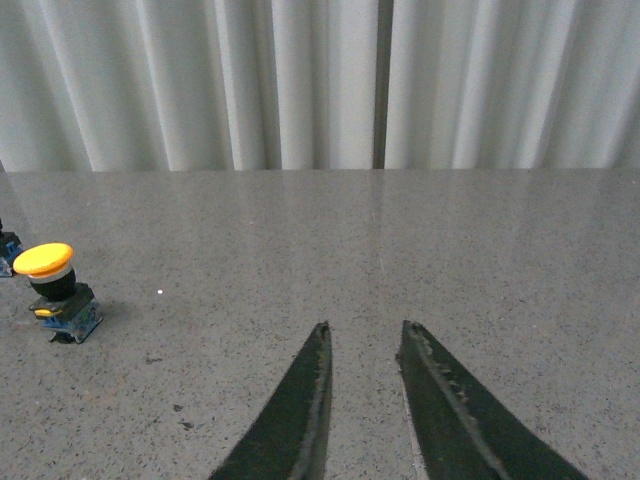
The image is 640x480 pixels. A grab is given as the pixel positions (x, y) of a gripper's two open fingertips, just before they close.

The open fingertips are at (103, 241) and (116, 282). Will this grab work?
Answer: No

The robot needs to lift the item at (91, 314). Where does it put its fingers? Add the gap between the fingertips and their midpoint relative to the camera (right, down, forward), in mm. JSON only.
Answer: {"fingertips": [[11, 303], [97, 273]], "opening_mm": 60, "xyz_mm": [-205, 34, 307]}

